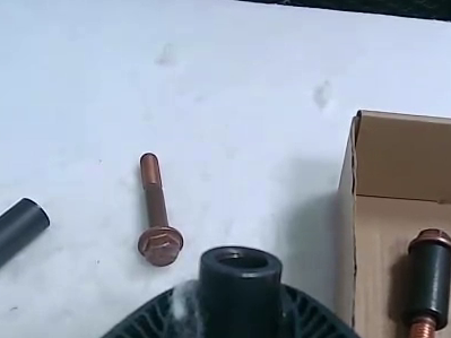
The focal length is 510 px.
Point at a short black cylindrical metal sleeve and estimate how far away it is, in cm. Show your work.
Pixel: (239, 288)
Opposite edges: (198, 329), (276, 335)
Apparent span = sqrt((276 - 198)^2 + (335 - 329)^2) = 78 px
Physical span ≈ 1.8 cm
Distance from the camera = focal length * physical span / apparent span = 510 * 1.8 / 78 = 11.8 cm
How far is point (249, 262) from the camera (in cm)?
12.5
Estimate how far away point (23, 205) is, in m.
0.241
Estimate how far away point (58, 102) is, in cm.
32.8
